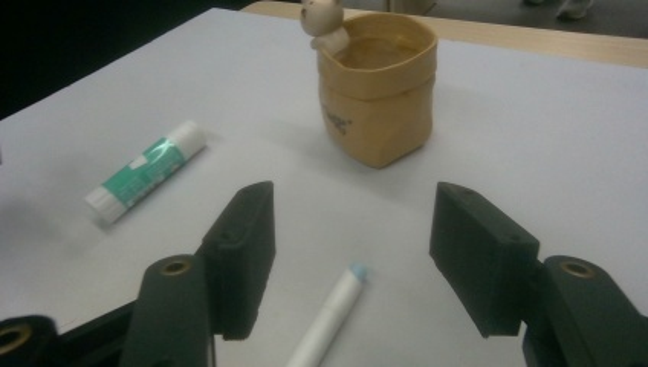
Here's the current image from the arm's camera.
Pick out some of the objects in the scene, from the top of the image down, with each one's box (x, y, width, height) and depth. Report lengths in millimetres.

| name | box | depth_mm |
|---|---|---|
| brown pot | [318, 14, 119, 154] | 190 |
| green glue stick | [86, 121, 120, 102] | 242 |
| white marker | [287, 263, 80, 104] | 156 |

